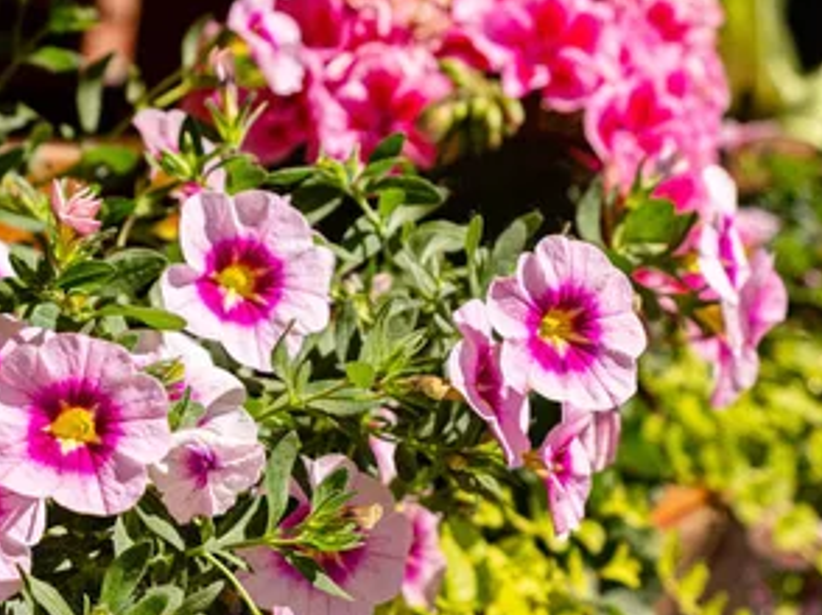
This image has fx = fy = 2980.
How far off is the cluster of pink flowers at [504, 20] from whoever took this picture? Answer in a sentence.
I'd estimate 729 millimeters.
